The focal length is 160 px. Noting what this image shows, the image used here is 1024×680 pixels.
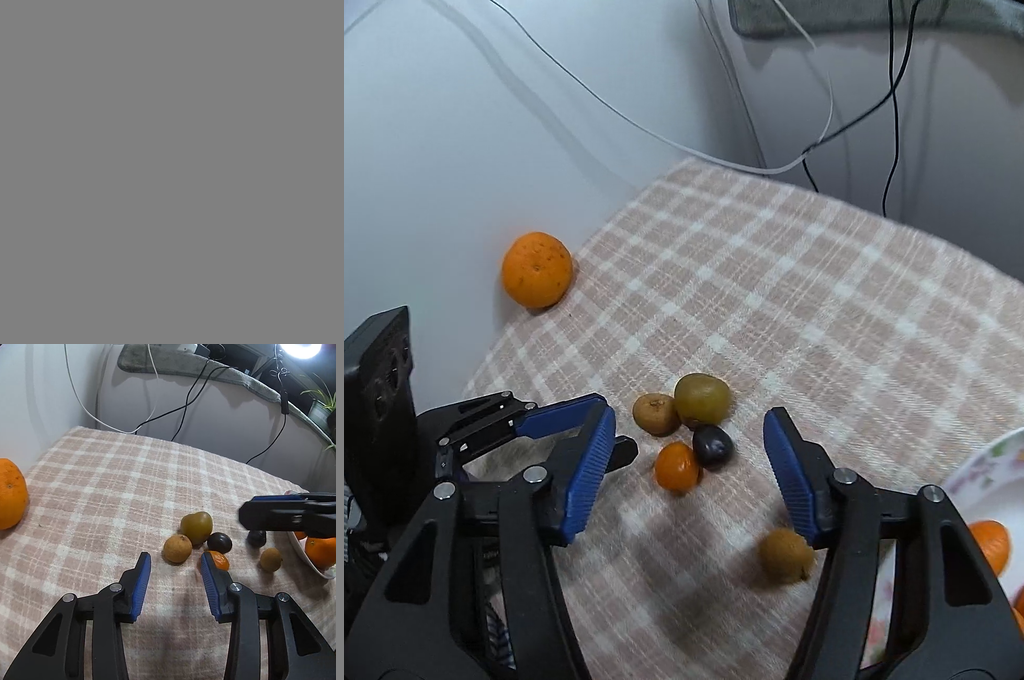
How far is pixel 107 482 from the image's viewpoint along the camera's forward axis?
0.610 ft

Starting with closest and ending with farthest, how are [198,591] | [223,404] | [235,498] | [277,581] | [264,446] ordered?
[198,591]
[277,581]
[235,498]
[223,404]
[264,446]

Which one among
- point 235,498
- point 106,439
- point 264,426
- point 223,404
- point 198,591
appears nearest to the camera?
point 198,591

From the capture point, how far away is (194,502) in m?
0.199

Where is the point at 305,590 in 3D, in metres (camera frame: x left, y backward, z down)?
(-0.187, -0.143, 0.108)

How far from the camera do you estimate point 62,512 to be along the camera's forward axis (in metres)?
0.146

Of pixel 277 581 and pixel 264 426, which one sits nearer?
pixel 277 581

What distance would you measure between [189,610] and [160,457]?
210 mm

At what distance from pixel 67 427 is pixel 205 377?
0.330m

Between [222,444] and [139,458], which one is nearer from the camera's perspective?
[139,458]

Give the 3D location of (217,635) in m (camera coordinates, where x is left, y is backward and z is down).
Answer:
(-0.040, -0.104, 0.105)

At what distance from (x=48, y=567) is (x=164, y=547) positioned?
108 mm

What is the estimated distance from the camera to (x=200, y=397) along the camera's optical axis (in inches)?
13.24

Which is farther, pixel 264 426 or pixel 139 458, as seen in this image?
pixel 264 426

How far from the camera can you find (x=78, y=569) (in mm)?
116

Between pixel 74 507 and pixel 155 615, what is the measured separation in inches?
5.15

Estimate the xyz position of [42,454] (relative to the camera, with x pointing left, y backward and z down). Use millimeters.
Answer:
(204, -191, -92)

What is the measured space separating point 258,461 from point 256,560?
0.424 m

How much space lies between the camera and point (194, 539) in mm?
151

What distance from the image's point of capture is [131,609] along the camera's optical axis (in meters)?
0.067

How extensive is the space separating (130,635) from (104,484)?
0.160 metres

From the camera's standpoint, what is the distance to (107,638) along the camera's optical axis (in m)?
0.045

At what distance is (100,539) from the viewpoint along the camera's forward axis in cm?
13.9
